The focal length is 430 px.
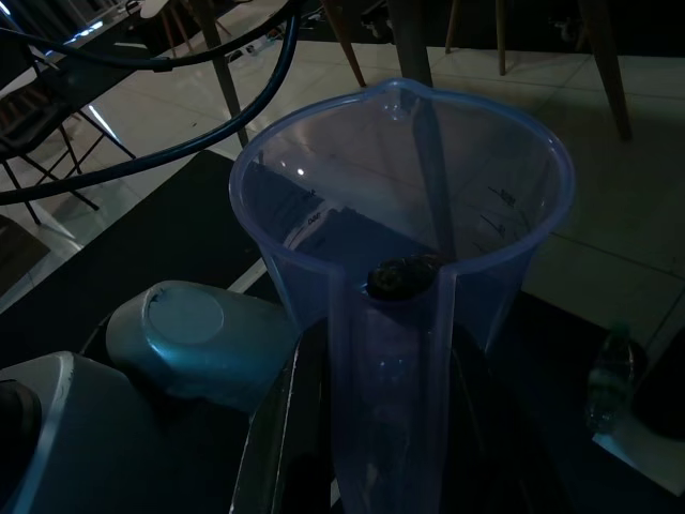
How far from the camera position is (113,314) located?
1.026 feet

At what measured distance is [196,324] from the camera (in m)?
0.30

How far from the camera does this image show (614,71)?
964 mm

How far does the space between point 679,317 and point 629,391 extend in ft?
0.61

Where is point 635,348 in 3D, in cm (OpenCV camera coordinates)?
(54.5, 17.6, 79.9)

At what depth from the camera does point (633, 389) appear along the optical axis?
768 mm

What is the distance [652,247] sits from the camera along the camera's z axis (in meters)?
0.91

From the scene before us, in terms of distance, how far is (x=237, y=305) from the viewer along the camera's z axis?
320 mm

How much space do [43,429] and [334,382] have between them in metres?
0.20

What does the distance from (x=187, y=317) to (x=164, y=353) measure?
1.15 inches

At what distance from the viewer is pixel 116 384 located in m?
0.26

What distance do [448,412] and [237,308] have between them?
26.1cm

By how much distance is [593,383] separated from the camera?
77.9 centimetres

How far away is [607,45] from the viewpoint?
3.028 ft

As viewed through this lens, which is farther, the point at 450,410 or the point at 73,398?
the point at 73,398

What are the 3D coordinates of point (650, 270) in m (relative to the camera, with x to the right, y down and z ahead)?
(0.635, 0.034, 0.885)

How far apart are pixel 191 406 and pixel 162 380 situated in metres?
0.05

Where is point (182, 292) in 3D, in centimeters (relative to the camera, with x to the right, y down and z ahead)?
(-11.4, 2.8, 30.9)

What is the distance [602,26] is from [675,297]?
574 mm
